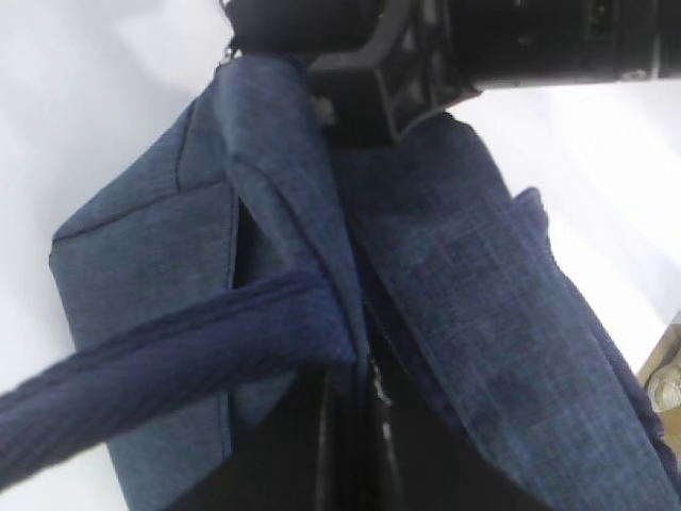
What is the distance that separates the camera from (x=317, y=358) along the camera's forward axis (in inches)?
3.71

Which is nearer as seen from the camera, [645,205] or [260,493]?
[260,493]

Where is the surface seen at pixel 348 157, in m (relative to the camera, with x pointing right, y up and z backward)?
(0.002, 0.018, -0.118)

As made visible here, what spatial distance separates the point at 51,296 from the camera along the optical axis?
24.4 centimetres

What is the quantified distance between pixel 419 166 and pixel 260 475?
75 mm

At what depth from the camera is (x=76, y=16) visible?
10.46 inches

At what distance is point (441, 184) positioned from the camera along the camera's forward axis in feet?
0.384

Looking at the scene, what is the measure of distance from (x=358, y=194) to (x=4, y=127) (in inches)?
8.32

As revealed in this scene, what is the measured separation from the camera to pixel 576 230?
0.400 metres

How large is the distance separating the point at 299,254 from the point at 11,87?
0.731ft

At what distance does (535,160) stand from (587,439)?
0.319 metres

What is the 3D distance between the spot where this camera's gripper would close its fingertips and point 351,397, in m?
0.028

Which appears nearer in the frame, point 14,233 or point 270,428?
point 270,428

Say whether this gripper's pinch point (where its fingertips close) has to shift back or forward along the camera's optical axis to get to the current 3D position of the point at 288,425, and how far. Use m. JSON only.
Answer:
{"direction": "back", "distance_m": 0.040}

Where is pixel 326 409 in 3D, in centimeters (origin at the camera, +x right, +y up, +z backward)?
(-0.2, -2.8, -8.5)

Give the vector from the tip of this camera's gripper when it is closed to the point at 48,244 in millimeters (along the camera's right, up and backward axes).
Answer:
(-139, 29, -126)

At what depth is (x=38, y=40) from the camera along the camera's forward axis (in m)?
0.257

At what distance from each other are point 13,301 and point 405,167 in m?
0.207

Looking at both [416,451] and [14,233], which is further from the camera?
[14,233]

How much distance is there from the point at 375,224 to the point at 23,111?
0.712 ft

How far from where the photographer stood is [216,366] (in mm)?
89

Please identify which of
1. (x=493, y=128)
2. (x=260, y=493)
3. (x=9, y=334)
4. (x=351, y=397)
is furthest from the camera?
(x=493, y=128)

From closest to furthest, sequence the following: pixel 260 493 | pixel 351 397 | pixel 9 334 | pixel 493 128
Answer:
pixel 260 493, pixel 351 397, pixel 9 334, pixel 493 128

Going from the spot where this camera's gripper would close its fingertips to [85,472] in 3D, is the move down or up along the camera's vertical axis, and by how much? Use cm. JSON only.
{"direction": "down", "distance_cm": 7.5}

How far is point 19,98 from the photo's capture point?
0.250 m

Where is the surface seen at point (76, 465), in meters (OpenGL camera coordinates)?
(-0.120, -0.103, -0.240)

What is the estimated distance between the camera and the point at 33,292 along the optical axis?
0.793ft
